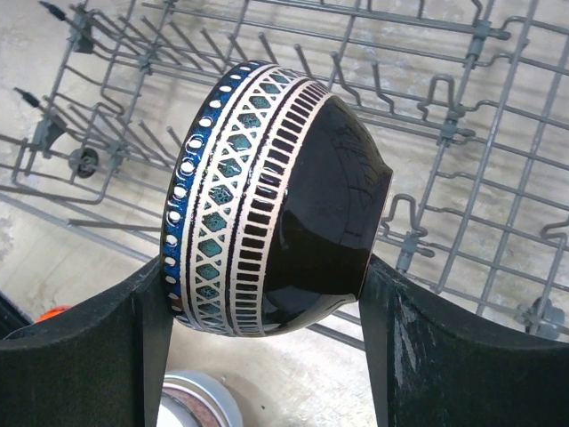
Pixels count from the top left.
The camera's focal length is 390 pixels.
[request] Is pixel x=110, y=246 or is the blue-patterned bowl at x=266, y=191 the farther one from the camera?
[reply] Pixel x=110, y=246.
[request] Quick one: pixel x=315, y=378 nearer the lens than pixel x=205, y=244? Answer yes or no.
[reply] No.
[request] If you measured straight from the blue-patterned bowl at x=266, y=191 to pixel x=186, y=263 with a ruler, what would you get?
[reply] ~1.3 in.
